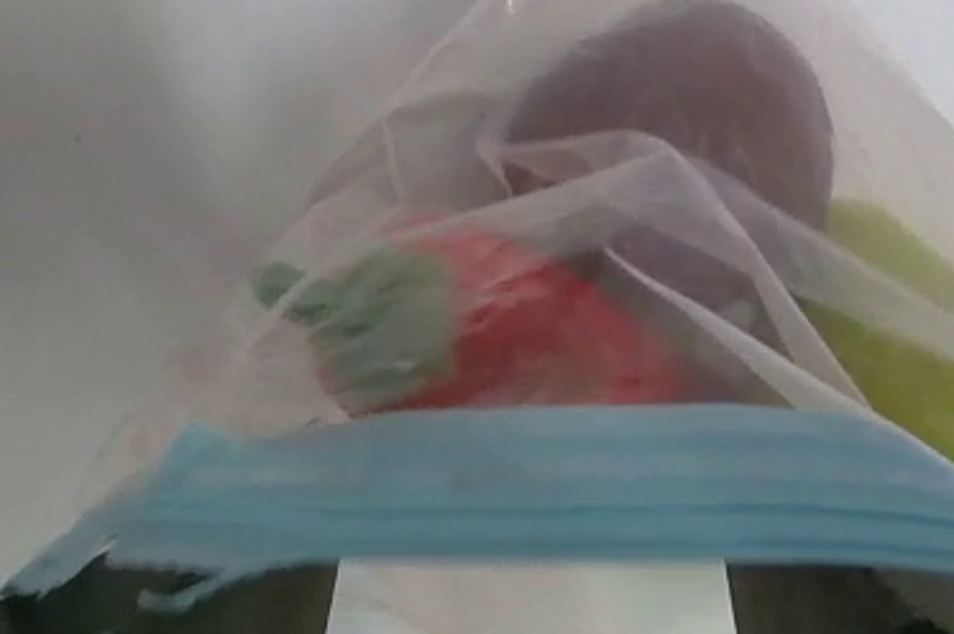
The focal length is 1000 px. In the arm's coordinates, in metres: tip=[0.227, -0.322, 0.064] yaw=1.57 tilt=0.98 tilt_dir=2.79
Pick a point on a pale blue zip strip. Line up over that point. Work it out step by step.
Pale blue zip strip: pixel (893, 515)
Spot straight below the gripper: (403, 409)
Error right in the picture ≈ 0.009 m
Error up in the picture ≈ -0.003 m
Picture right, in the arm's axes = (cos(yaw), sin(yaw)) = (cos(1.57), sin(1.57)) = (0.001, 1.000)
Picture up, in the arm's axes = (-sin(yaw), cos(yaw)) = (-1.000, 0.001)
Move = error right * picture right + error up * picture up = 0.009 * (0.001, 1.000) + (-0.003) * (-1.000, 0.001) = (0.003, 0.009) m
New position = tip + move = (0.227, -0.322) + (0.003, 0.009) = (0.230, -0.313) m
Length of the move = sqrt(0.003^2 + 0.009^2) = 0.009 m
Lined up already (within 0.02 m)? 0.009 < 0.02, so yes
